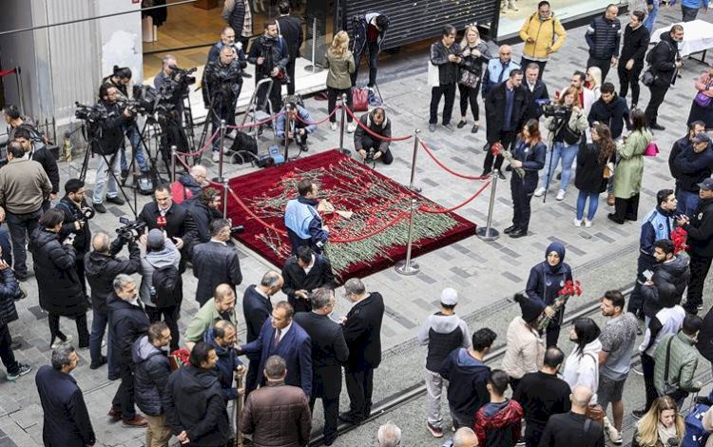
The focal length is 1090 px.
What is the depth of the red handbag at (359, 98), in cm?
1725.0
